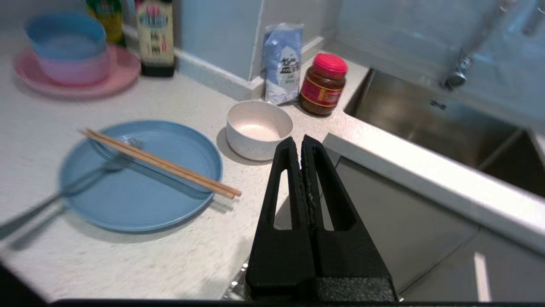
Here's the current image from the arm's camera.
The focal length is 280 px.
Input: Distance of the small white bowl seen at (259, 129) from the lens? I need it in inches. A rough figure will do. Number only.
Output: 20
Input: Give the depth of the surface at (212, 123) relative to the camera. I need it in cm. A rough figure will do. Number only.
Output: 51
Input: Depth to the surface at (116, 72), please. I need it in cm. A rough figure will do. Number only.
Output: 53
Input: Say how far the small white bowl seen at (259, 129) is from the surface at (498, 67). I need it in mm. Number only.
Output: 851
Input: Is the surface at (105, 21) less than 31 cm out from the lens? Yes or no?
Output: no
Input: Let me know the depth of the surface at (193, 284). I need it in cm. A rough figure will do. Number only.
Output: 30
